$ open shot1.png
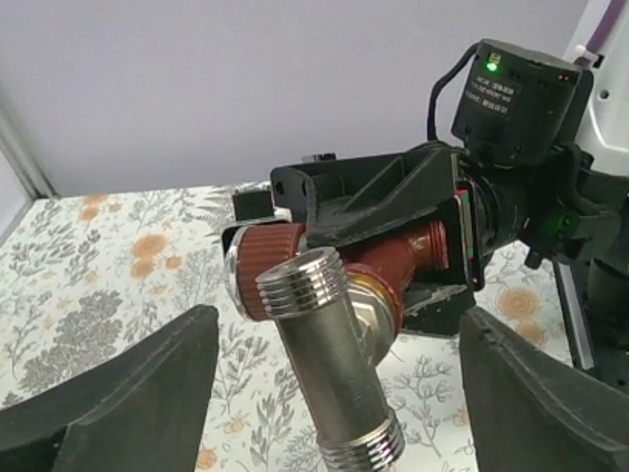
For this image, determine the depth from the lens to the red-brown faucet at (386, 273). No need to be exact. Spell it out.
Twenty centimetres.

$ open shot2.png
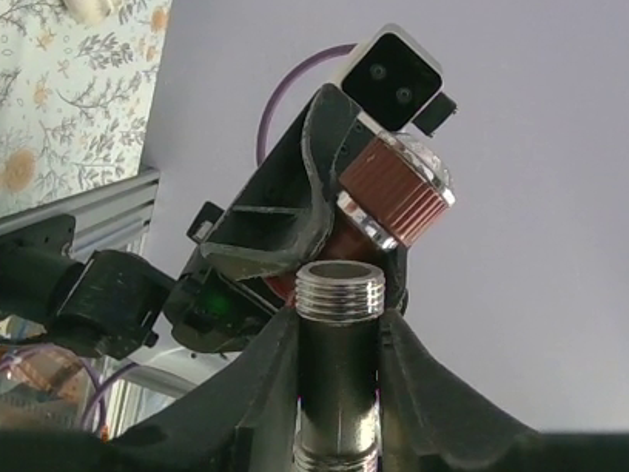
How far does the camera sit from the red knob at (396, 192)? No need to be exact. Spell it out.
Twenty-one centimetres.

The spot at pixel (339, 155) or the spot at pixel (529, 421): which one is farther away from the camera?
The spot at pixel (529, 421).

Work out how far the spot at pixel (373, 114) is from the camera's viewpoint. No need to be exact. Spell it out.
Thirty-two centimetres.

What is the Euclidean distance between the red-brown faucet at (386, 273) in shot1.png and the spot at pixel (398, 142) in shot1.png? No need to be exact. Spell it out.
Sixty-four centimetres.

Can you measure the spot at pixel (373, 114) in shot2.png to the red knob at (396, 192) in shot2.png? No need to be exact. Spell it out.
Twelve centimetres.

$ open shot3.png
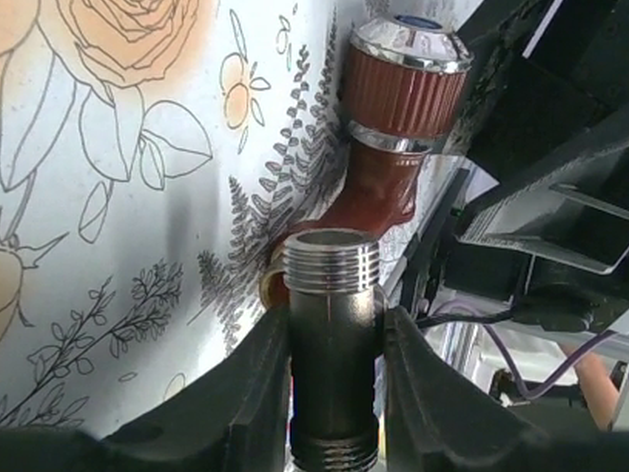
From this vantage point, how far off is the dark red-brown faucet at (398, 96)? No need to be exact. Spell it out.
Seventeen centimetres.

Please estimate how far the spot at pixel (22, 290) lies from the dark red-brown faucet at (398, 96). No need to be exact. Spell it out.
Twelve centimetres.

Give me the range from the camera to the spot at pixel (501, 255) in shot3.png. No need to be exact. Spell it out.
Forty-five centimetres.

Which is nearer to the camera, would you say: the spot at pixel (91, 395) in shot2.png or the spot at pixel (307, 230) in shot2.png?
The spot at pixel (307, 230) in shot2.png.

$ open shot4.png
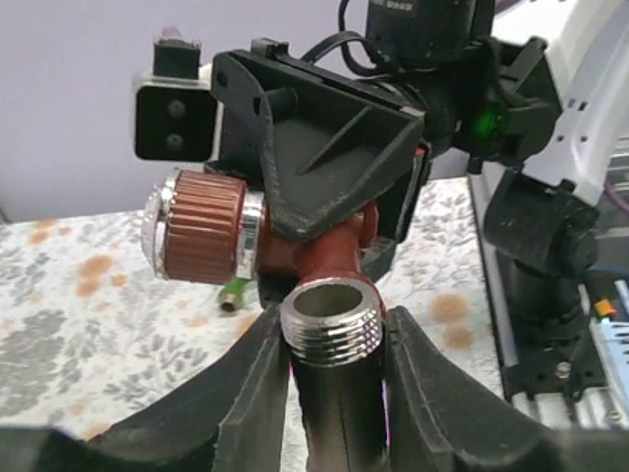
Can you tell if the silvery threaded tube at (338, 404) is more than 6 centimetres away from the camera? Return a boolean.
True

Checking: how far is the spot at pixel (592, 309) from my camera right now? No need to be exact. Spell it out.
Fifty-six centimetres.

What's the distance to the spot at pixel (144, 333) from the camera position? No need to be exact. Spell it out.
Sixty-six centimetres.

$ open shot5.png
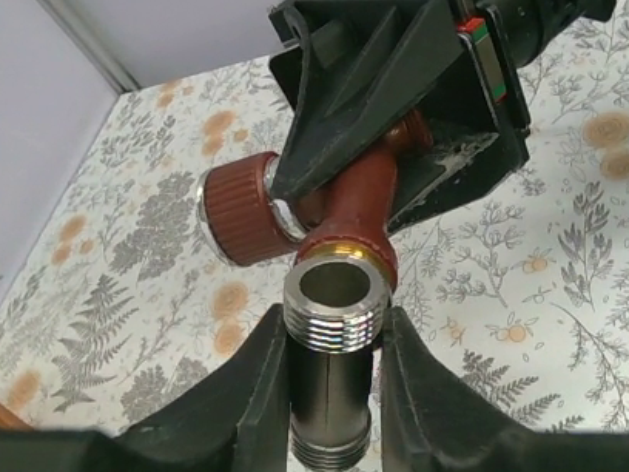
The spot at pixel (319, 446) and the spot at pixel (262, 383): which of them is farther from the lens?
The spot at pixel (319, 446).

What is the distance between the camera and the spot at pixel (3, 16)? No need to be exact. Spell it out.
Eighty centimetres.

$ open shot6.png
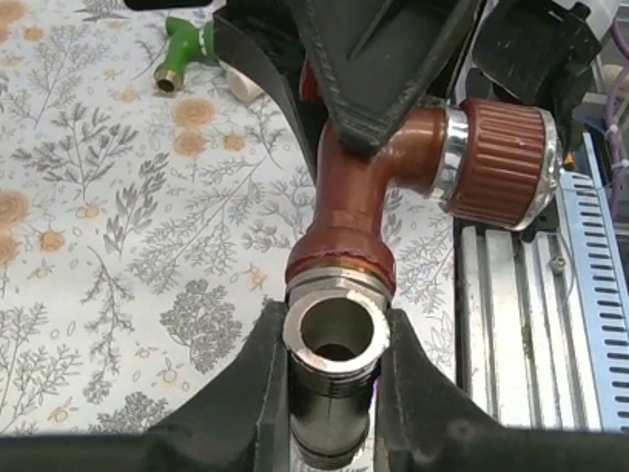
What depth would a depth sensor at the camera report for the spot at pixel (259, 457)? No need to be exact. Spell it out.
Six centimetres.

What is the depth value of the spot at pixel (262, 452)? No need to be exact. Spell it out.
Seven centimetres.

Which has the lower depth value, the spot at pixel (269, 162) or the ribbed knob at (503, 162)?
The ribbed knob at (503, 162).

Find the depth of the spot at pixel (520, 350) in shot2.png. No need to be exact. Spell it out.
Eighty centimetres.

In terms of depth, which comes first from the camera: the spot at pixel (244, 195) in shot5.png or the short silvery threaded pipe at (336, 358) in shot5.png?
The short silvery threaded pipe at (336, 358) in shot5.png.

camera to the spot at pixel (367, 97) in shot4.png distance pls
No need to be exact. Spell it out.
Twenty-five centimetres.

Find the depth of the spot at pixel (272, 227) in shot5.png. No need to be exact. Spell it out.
Twenty centimetres.

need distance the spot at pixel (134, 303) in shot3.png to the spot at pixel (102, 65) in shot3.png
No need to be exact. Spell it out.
Five centimetres.

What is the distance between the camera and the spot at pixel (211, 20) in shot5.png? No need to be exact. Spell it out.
Eighty-four centimetres.

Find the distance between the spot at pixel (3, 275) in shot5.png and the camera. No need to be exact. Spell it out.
Seventy-five centimetres.

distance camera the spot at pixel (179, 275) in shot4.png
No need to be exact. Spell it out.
Nineteen centimetres.

